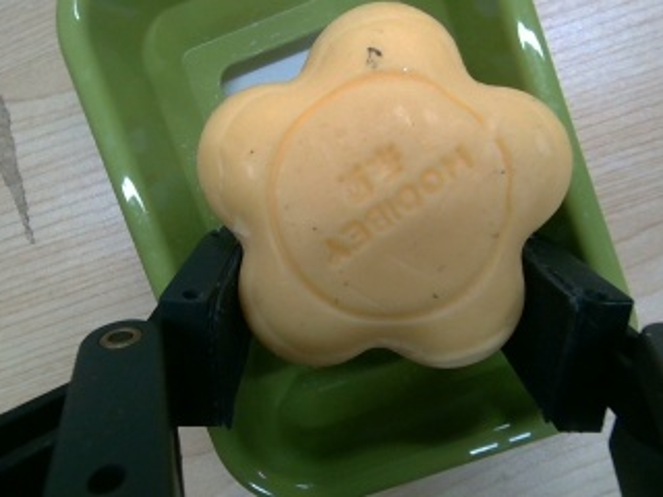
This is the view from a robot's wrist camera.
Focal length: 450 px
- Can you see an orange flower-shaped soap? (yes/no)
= yes
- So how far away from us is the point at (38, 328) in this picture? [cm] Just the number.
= 13.2
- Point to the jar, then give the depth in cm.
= not visible
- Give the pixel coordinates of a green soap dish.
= (146, 166)
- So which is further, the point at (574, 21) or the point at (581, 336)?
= point at (574, 21)
